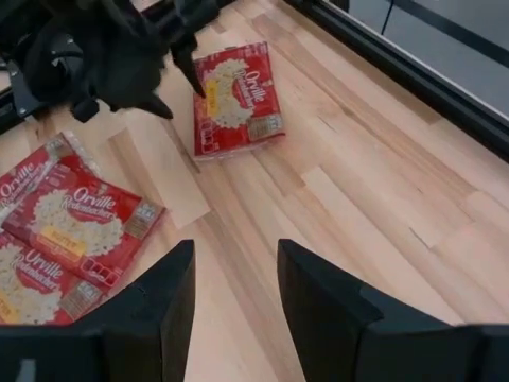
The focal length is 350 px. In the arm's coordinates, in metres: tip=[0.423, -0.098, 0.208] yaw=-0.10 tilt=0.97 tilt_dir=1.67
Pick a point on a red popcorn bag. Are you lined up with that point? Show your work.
Red popcorn bag: at (20, 291)
Spot straight below the gripper: (292, 354)
Offset right in the image ~ -0.269 m
Offset up in the image ~ 0.066 m
Image right, in the arm's axes = (cos(yaw), sin(yaw)) = (cos(-0.10), sin(-0.10)) = (0.995, -0.100)
Image up, in the arm's axes = (-sin(yaw), cos(yaw)) = (0.100, 0.995)
Move = offset right * image right + offset up * image up = -0.269 * (0.995, -0.100) + 0.066 * (0.100, 0.995) = (-0.261, 0.093) m
Target = tip + move = (0.423, -0.098) + (-0.261, 0.093) = (0.162, -0.005) m
Distance to move = sqrt((-0.261)**2 + 0.093**2) = 0.277 m
Lined up (within 0.02 m)? 0.277 >= 0.02, so no
